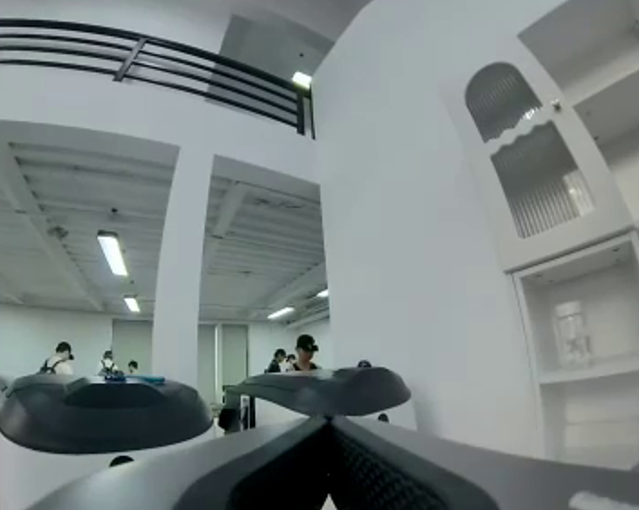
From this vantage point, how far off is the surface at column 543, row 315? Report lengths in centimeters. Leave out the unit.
53.2

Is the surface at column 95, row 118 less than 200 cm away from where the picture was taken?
Yes

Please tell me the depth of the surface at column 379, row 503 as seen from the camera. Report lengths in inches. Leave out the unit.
2.4

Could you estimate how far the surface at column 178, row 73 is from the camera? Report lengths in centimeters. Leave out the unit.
186.7

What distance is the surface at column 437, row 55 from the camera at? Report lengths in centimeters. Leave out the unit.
111.9

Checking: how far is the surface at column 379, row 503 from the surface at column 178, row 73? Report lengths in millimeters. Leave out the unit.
2629

